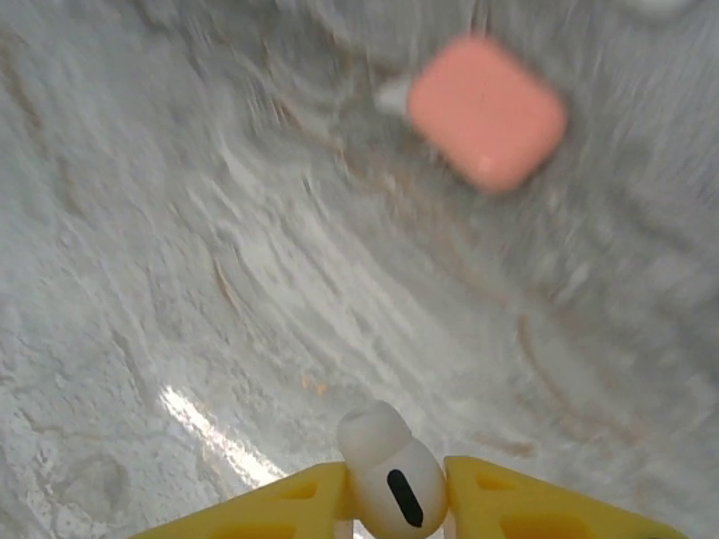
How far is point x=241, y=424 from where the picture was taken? 23.3 centimetres
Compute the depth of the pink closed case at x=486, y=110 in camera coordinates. 20.2 centimetres
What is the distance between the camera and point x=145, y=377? 24.8 centimetres
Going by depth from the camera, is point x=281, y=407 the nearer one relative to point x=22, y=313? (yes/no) yes
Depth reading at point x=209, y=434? 23.7 centimetres
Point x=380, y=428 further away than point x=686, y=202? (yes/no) no
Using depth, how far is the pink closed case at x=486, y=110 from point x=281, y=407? 14.5 centimetres
